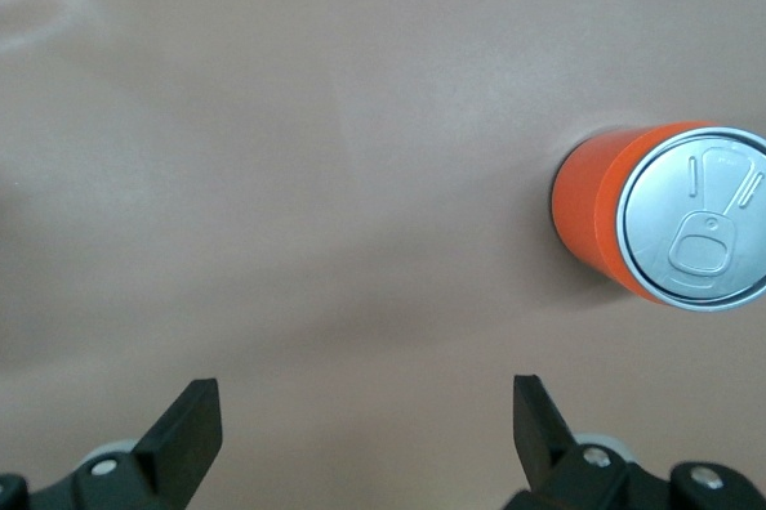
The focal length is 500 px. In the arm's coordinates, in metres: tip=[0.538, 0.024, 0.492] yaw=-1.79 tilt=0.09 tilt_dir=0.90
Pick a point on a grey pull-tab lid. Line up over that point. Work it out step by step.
Grey pull-tab lid: pixel (713, 206)
Where the gripper would land: (420, 219)
Offset right in the picture: about 0.266 m
Offset up in the picture: about 0.031 m
Picture right, in the arm's axes = (cos(yaw), sin(yaw)) = (cos(-1.79), sin(-1.79)) = (-0.217, -0.976)
Picture up, in the arm's axes = (-sin(yaw), cos(yaw)) = (0.976, -0.217)
Move = offset right * picture right + offset up * picture up = 0.266 * (-0.217, -0.976) + 0.031 * (0.976, -0.217) = (-0.027, -0.266) m
Target = tip + move = (0.538, 0.024) + (-0.027, -0.266) = (0.511, -0.242) m
Length of the move = sqrt((-0.027)^2 + (-0.266)^2) = 0.267 m
Lined up before moving (within 0.02 m)? 0.267 >= 0.02, so no
